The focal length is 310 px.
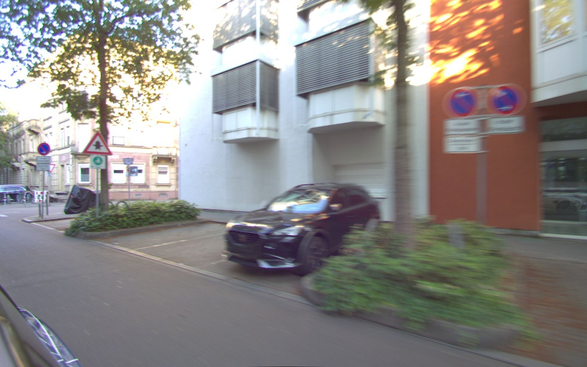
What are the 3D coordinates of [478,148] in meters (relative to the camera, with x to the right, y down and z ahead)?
(3.70, -0.64, 5.94)

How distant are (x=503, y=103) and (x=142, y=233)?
399 inches

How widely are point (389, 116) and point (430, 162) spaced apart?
76.0 inches

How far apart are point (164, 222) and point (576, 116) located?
12.6 meters

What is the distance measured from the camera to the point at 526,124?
19.0 feet

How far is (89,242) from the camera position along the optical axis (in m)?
8.55

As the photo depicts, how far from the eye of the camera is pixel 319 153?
38.5ft

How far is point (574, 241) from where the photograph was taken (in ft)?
24.5

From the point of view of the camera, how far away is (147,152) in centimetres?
3029

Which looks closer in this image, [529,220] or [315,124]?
[529,220]

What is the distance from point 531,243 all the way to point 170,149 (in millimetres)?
29389

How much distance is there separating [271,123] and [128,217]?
6314 millimetres

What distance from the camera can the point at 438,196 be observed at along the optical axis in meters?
9.29

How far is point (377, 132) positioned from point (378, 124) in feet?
1.24

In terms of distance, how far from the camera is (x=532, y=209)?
7914mm

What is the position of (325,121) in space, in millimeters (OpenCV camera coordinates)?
(1207, -1968, 10106)

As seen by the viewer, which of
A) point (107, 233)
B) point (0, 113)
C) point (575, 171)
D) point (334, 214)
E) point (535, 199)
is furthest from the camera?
point (0, 113)

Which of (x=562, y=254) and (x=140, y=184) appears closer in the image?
(x=562, y=254)

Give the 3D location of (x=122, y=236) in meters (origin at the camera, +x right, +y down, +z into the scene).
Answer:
(-5.08, 1.60, 9.32)

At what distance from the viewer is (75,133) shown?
2800 cm

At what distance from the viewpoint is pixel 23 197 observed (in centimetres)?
2398

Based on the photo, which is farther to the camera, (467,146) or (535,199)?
(535,199)

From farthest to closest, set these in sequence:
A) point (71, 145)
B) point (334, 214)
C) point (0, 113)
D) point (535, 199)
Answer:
point (0, 113)
point (71, 145)
point (535, 199)
point (334, 214)
